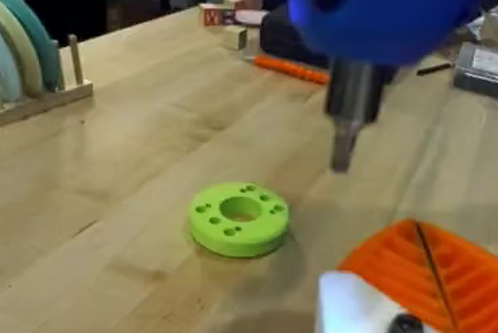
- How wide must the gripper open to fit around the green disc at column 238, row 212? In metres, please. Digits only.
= 0.085
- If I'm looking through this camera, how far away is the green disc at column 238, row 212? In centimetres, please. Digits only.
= 44.9
